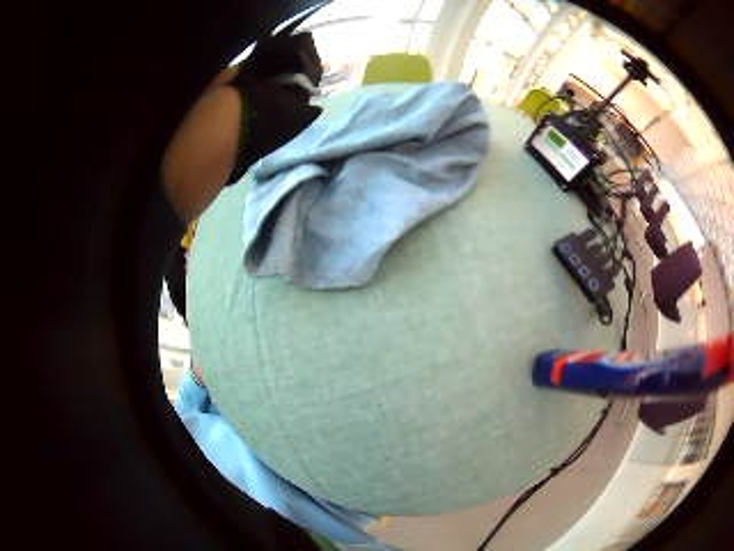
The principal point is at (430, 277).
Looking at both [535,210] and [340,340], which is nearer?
[340,340]

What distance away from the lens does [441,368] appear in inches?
5.63

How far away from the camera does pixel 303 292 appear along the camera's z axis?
144mm

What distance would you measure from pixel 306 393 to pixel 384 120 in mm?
283

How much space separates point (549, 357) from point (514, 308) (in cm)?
5.8

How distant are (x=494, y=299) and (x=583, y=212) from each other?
28.7 cm

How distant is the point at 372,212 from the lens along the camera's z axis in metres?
0.156

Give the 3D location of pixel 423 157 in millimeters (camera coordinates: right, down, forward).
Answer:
(-8, -132, 178)

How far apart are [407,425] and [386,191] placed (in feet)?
0.674

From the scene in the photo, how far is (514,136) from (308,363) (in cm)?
51.8

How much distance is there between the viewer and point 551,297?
0.596ft

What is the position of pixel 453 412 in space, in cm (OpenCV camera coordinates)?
(1.9, 11.3, 13.1)

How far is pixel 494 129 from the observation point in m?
0.305

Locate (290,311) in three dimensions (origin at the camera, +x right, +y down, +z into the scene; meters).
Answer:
(-0.125, 0.030, 0.135)

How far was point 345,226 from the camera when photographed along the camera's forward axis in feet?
0.510

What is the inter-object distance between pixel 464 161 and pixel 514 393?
253 mm

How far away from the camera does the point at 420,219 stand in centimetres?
16.2

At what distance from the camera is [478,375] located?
0.148 m

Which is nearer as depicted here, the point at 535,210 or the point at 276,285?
the point at 276,285

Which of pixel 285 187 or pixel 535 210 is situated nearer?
pixel 285 187

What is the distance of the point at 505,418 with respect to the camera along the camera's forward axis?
0.136 m
